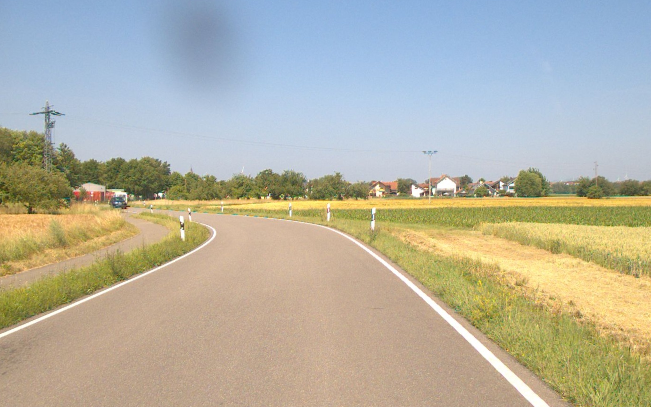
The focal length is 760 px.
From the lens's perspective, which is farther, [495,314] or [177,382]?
[495,314]

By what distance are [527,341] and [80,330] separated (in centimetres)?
543

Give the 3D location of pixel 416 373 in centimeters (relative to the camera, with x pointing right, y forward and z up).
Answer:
(77, 645, -137)

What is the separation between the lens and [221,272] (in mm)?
16623

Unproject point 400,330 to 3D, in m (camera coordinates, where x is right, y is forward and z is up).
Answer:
(0.84, 8.56, -1.36)

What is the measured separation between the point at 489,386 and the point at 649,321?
7.15 metres

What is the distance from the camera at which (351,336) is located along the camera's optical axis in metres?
8.37

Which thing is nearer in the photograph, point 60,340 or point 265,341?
point 265,341

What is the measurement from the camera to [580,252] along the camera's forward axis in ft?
87.0

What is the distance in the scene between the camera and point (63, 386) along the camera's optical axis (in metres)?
6.53

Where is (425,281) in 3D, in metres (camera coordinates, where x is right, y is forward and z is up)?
(1.74, 13.18, -1.29)

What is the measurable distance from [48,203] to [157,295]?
6835 centimetres

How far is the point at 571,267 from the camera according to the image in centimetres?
2262

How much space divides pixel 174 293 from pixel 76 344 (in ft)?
15.3

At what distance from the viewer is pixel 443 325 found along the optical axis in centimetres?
880

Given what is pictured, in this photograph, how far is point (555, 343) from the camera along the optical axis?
7035mm

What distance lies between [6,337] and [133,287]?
5074 millimetres

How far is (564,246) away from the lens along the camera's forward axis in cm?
2802

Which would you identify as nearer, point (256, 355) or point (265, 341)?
point (256, 355)

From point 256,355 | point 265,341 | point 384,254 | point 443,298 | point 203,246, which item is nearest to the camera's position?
point 256,355

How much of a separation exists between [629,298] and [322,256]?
7.69 meters

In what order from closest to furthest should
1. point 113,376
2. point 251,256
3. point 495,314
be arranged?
1. point 113,376
2. point 495,314
3. point 251,256

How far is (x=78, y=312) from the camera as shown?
11204 mm
